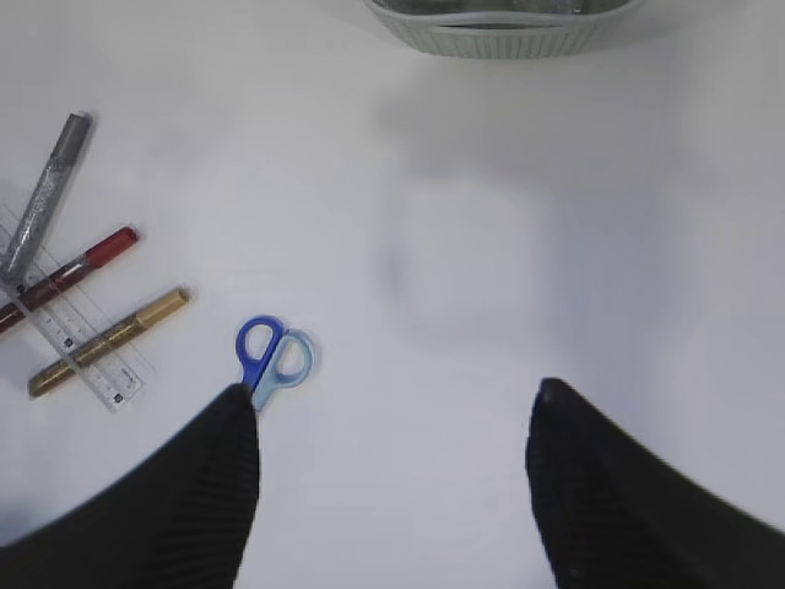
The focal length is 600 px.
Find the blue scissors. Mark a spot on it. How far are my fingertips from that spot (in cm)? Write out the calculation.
Where the fingertips would meet: pixel (389, 397), depth ≈ 12.1 cm
Blue scissors: pixel (263, 374), depth ≈ 38.1 cm
Forward = object depth - fingertip depth = 38.1 - 12.1 = 26.0 cm
Right of the fingertips ≈ -8.2 cm
Down from the fingertips ≈ 4.0 cm
Straight-line distance = √(forward² + right² + down²) = √(26.0² + (-8.2)² + 4.0²) = 27.6 cm
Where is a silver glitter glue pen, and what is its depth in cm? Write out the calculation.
Location: (26, 242)
Edge pixels: (8, 283), (82, 113)
Span in pixels = √((82 - 8)² + (283 - 113)²) = 185 px
Actual span ≈ 12.5 cm
Distance = focal length × actual span / span in pixels = 600 × 12.5 / 185 = 40.5 cm
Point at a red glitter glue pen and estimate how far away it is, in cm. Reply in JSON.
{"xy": [44, 291], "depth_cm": 40.4}
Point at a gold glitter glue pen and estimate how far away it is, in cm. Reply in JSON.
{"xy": [160, 309], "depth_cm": 38.9}
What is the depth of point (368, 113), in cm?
37.7
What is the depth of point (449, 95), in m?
0.37
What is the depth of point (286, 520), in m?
0.38
